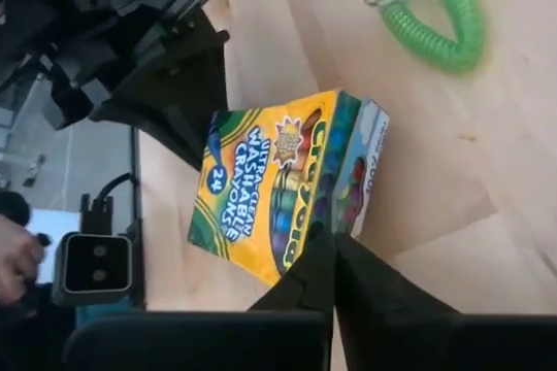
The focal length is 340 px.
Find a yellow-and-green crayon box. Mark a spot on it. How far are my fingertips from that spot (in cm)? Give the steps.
Where the fingertips would meet: at (338, 245), depth ≈ 10.9 cm
Yellow-and-green crayon box: at (277, 145), depth ≈ 13.1 cm
Forward = object depth - fingertip depth = 13.1 - 10.9 = 2.2 cm
Right of the fingertips ≈ -2.1 cm
Down from the fingertips ≈ -3.5 cm
Straight-line distance = sqrt(forward^2 + right^2 + down^2) = sqrt(2.2^2 + (-2.1)^2 + (-3.5)^2) = 4.6 cm
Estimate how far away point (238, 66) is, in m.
0.21
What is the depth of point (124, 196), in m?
0.30
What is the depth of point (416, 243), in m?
0.12
